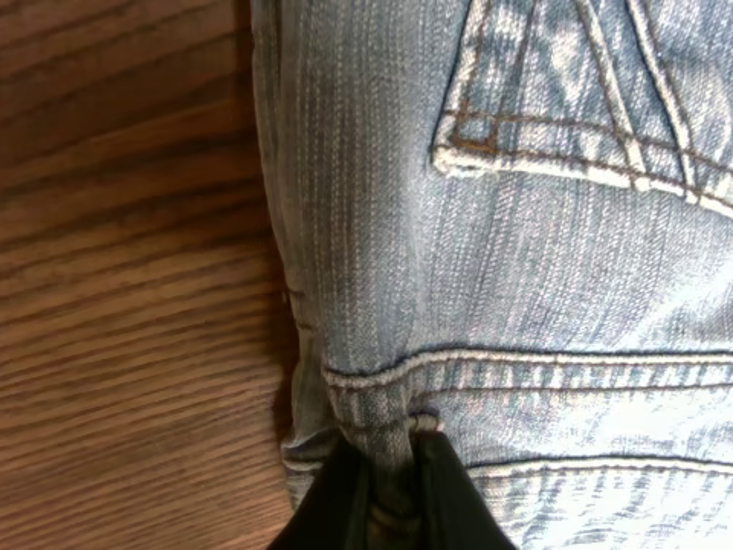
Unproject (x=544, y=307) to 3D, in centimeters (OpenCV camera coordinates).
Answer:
(4.8, 0.9, 12.9)

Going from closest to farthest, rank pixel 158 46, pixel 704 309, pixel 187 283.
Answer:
1. pixel 158 46
2. pixel 187 283
3. pixel 704 309

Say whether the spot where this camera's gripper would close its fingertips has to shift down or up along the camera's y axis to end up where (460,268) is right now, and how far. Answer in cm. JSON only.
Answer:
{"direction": "up", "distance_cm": 3.6}

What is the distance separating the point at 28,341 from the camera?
11.9cm

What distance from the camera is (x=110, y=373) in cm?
12.6

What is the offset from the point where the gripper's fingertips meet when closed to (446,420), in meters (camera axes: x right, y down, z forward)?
(0.017, 0.007, 0.043)

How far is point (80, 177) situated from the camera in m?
0.106

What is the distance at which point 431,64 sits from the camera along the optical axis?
0.101 metres

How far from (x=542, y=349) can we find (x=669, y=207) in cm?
5.0

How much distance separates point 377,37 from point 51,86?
6.3 cm

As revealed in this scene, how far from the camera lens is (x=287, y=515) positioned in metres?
0.158

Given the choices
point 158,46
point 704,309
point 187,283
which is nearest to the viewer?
point 158,46

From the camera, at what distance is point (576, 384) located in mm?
142

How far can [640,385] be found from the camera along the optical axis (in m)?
0.146

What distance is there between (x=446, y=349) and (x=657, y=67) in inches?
3.37

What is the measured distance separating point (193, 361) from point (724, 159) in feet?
0.486

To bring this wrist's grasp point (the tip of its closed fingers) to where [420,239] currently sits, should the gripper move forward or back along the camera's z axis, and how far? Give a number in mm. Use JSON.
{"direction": "forward", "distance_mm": 20}

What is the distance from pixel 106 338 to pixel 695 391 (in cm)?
17.2

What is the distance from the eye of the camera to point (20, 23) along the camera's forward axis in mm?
93

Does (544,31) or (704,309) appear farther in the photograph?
(704,309)

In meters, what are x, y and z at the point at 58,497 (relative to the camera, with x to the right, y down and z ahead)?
(-0.083, 0.060, 0.140)

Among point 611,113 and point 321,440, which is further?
point 321,440

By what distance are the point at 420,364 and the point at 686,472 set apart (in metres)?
0.120

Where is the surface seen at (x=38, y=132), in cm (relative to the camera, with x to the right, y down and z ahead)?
(-6.4, -2.8, 10.1)

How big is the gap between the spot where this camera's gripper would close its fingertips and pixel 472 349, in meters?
0.046

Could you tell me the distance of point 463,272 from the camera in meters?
0.122

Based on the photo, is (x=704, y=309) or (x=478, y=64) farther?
(x=704, y=309)
